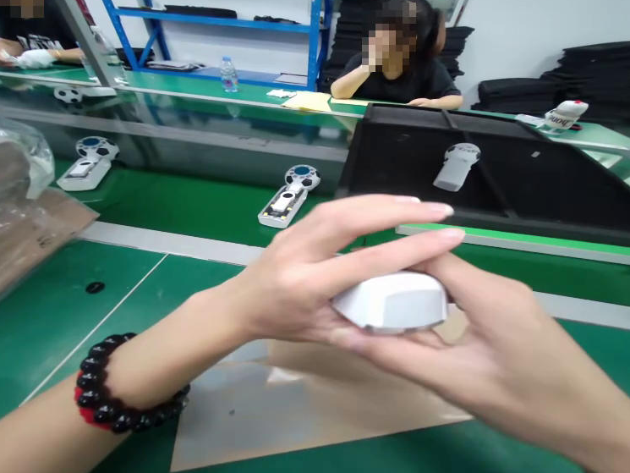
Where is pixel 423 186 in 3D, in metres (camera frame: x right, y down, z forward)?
(0.201, -0.121, 0.464)

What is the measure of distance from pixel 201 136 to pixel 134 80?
3.88 meters

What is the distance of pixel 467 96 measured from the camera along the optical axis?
8.134 feet

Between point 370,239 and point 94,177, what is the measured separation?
516 millimetres

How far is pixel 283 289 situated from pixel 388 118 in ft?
2.76

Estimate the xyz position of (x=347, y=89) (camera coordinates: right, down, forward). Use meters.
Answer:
(0.142, -0.843, 1.030)

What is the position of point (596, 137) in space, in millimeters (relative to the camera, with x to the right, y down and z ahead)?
(1071, -494, 902)

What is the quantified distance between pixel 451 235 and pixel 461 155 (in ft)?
1.59

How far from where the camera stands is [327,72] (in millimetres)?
2361

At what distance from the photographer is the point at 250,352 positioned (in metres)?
0.26

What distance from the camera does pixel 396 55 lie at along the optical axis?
88.2 cm

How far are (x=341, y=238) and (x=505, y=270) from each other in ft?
1.33

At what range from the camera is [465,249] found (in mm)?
391

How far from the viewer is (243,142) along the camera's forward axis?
66.0cm

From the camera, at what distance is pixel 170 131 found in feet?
2.15

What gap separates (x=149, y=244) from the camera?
0.38 metres

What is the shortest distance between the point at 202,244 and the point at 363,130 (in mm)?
520

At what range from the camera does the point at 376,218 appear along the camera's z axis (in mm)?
117
